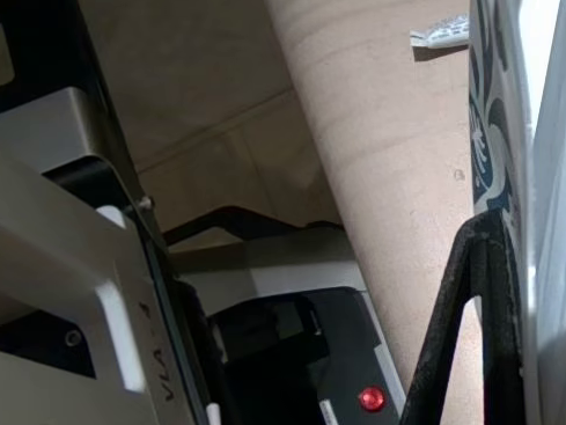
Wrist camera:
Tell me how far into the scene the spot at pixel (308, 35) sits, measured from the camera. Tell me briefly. 370 mm, roughly.
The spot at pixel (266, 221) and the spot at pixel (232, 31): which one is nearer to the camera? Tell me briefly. The spot at pixel (266, 221) is nearer the lens.
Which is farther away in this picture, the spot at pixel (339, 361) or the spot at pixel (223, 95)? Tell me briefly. I think the spot at pixel (223, 95).
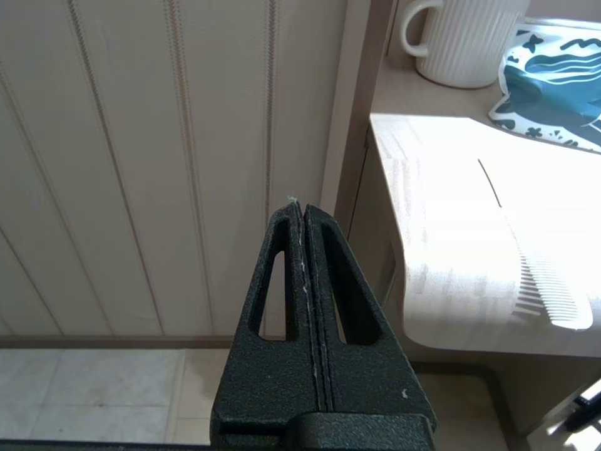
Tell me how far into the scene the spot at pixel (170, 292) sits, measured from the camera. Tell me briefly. 624 mm, roughly.
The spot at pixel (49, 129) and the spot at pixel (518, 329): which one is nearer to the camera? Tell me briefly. The spot at pixel (518, 329) is nearer the lens.
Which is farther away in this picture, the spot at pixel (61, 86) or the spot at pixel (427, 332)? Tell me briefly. I think the spot at pixel (61, 86).
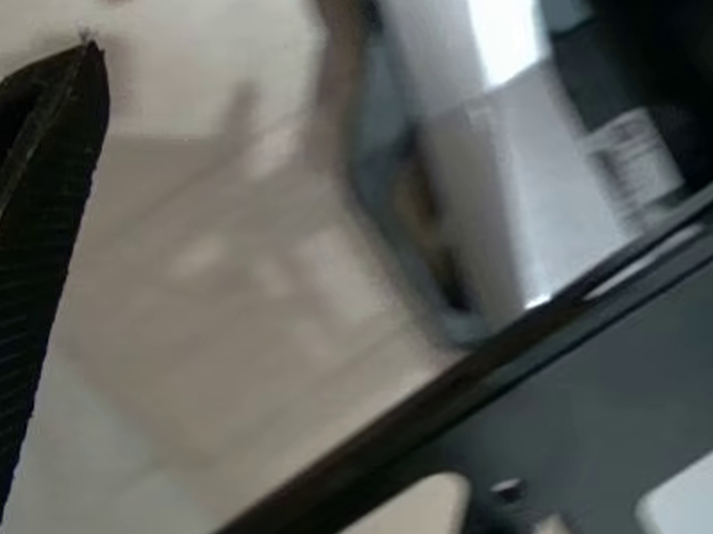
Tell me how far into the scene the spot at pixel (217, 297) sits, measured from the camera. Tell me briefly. 1040 mm, roughly.
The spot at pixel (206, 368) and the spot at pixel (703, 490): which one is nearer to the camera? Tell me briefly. The spot at pixel (703, 490) is nearer the lens.
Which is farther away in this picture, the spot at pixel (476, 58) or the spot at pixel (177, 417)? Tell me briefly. I think the spot at pixel (177, 417).
